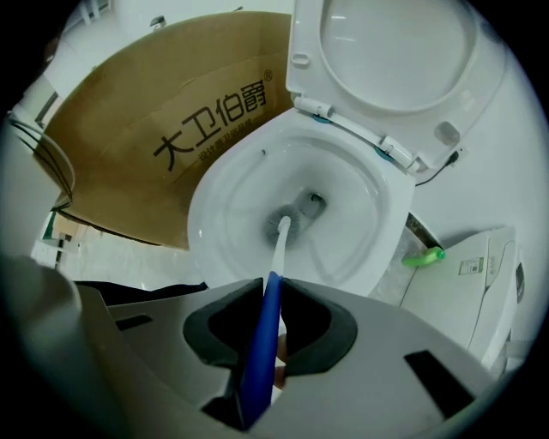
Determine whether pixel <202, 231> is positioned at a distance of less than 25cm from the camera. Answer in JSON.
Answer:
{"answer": true}
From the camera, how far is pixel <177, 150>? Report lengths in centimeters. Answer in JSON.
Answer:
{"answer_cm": 23.4}
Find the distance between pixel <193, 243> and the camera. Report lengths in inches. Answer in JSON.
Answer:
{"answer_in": 6.9}
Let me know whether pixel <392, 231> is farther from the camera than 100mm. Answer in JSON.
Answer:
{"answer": true}
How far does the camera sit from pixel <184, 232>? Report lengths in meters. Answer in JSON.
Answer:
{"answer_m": 0.404}
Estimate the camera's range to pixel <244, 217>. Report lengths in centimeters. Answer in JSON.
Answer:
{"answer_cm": 28.6}
